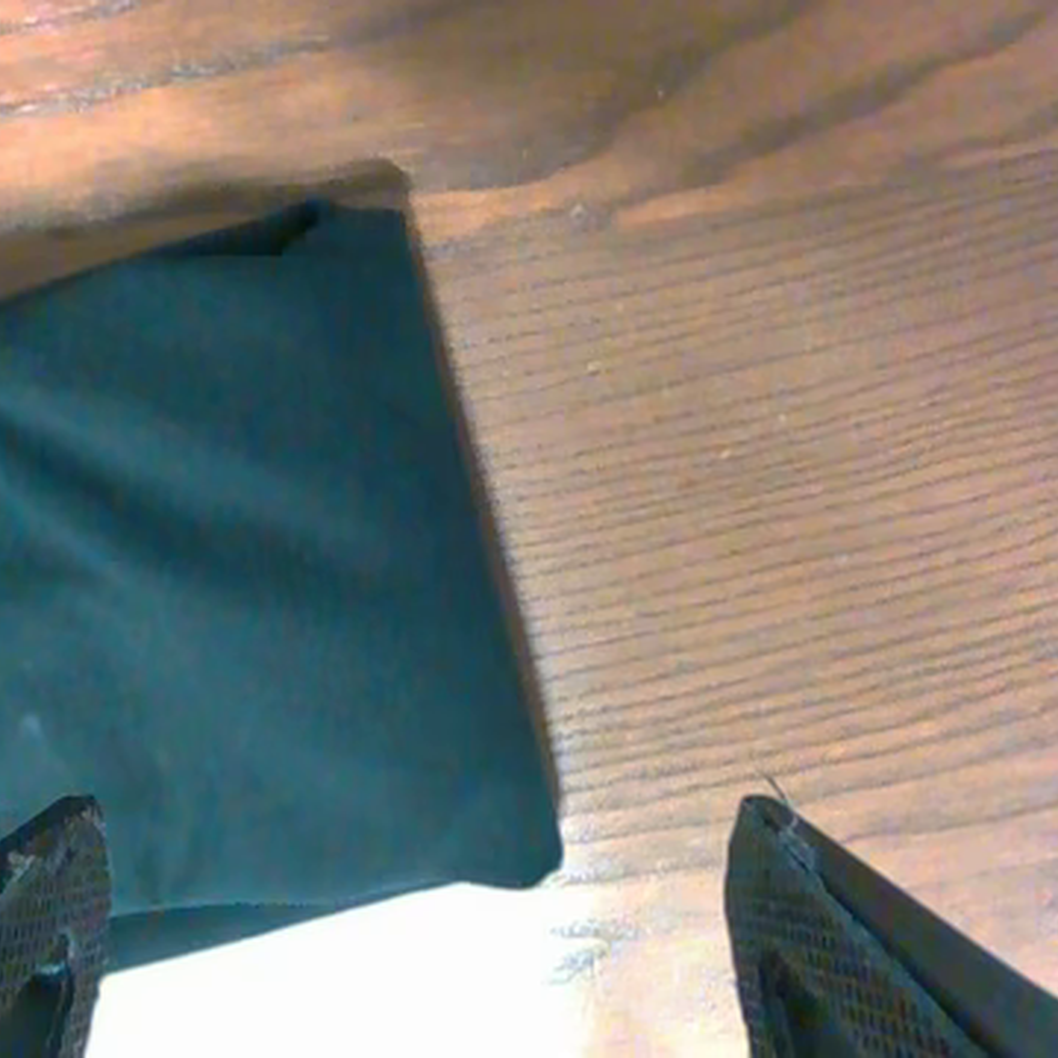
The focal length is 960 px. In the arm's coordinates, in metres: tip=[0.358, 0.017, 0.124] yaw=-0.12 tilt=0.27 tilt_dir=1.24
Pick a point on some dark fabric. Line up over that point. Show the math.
Dark fabric: pixel (7, 556)
Where the gripper would land: (383, 581)
Error right in the picture: about -0.086 m
Error up in the picture: about 0.007 m
Picture right, in the arm's axes = (cos(yaw), sin(yaw)) = (cos(-0.12), sin(-0.12)) = (0.993, -0.120)
Picture up, in the arm's axes = (-sin(yaw), cos(yaw)) = (0.120, 0.993)
Move = error right * picture right + error up * picture up = -0.086 * (0.993, -0.120) + 0.007 * (0.120, 0.993) = (-0.085, 0.017) m
Goal = tip + move = (0.358, 0.017) + (-0.085, 0.017) = (0.273, 0.034) m
Length of the move = sqrt((-0.085)^2 + 0.017^2) = 0.087 m
Lined up before the move (within 0.02 m)? 0.087 >= 0.02, so no
